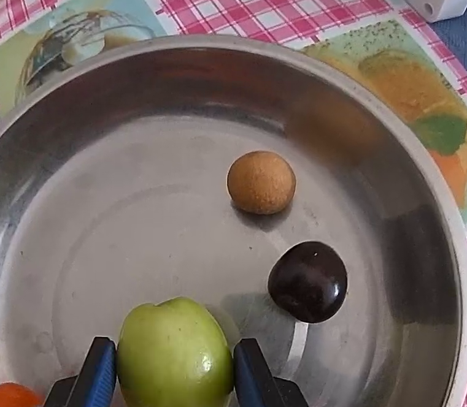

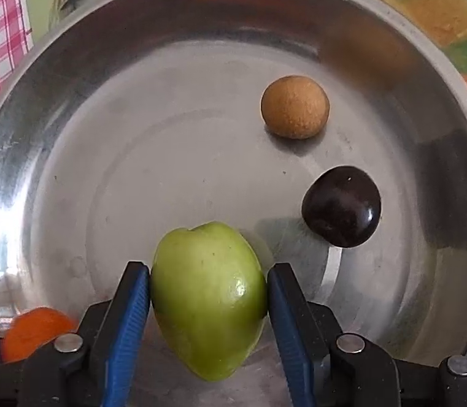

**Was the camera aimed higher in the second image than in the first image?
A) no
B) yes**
A

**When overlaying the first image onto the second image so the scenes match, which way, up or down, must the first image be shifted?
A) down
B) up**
B

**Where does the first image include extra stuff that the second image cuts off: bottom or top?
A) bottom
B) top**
B

